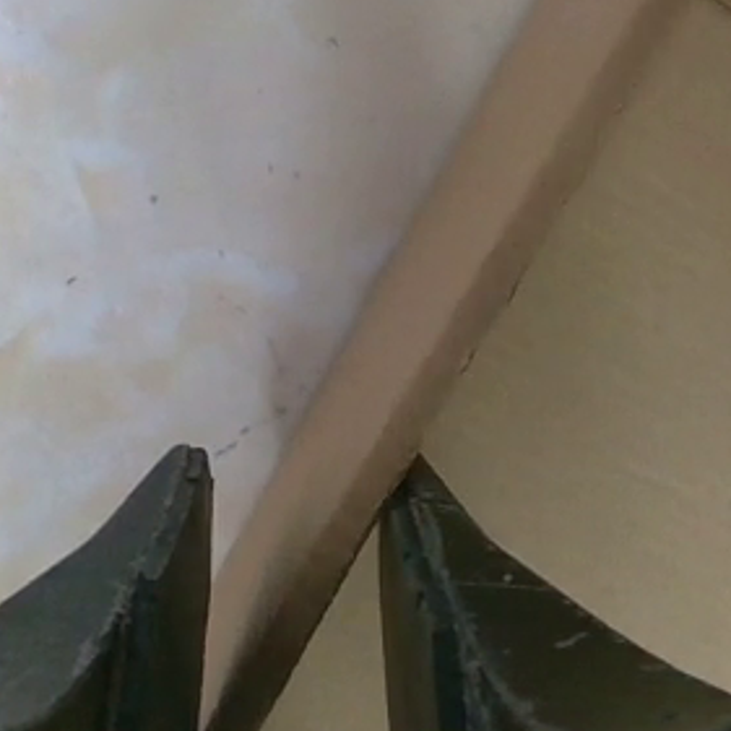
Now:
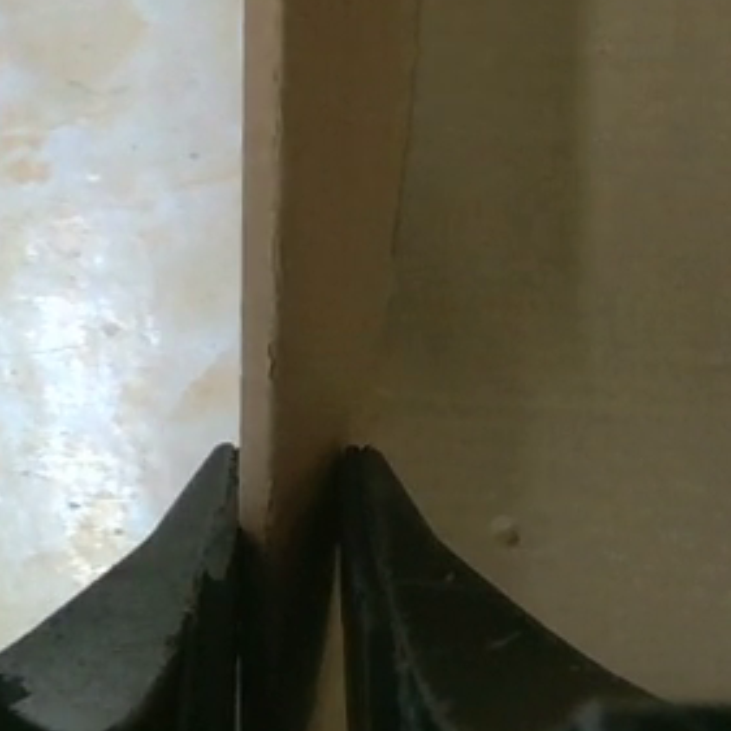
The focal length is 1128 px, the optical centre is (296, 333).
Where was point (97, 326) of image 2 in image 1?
out of view
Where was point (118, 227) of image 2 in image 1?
out of view
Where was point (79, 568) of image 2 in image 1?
out of view
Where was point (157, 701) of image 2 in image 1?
on the gripper
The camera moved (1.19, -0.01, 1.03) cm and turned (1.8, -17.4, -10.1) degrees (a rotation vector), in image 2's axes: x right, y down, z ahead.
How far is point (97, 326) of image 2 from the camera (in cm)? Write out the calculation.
In image 1: out of view, so can't triangulate
Estimated depth ≈ 17.9 cm
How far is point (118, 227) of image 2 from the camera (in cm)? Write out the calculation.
In image 1: out of view, so can't triangulate
Estimated depth ≈ 17.6 cm
